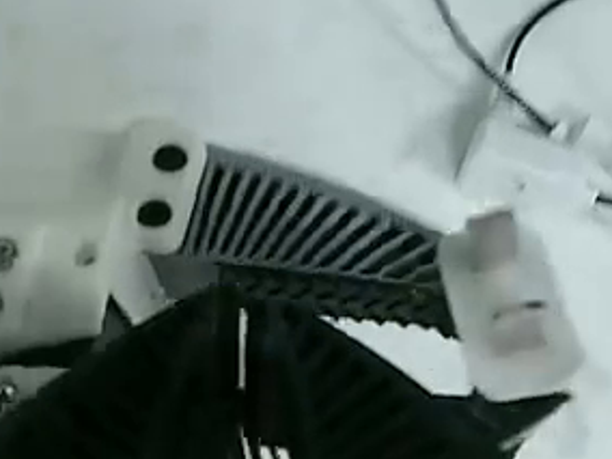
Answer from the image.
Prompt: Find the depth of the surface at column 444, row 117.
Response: 46.5 centimetres

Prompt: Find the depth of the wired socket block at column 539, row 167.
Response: 45.4 centimetres

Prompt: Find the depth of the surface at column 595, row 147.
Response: 48.7 centimetres

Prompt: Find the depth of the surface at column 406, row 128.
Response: 45.6 centimetres

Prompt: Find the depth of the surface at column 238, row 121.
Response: 42.7 centimetres

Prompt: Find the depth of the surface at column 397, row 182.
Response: 44.3 centimetres

